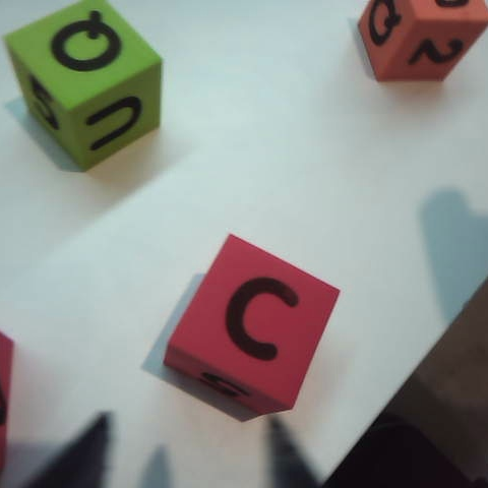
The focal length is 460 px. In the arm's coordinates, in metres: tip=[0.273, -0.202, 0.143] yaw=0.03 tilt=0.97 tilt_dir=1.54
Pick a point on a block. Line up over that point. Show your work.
Block: at (246, 336)
Spot straight below the gripper: (182, 454)
Error right in the image ≈ 0.020 m
Error up in the image ≈ 0.038 m
Image right, in the arm's axes = (cos(yaw), sin(yaw)) = (cos(0.03), sin(0.03)) = (1.000, 0.030)
Image up, in the arm's axes = (-sin(yaw), cos(yaw)) = (-0.030, 1.000)
Move = error right · image right + error up · image up = 0.020 · (1.000, 0.030) + 0.038 · (-0.030, 1.000) = (0.019, 0.039) m
Target = tip + move = (0.273, -0.202) + (0.019, 0.039) = (0.292, -0.163) m
Length of the move = √(0.019² + 0.039²) = 0.043 m
Lined up before moving (within 0.02 m)? 0.043 ≥ 0.02, so no
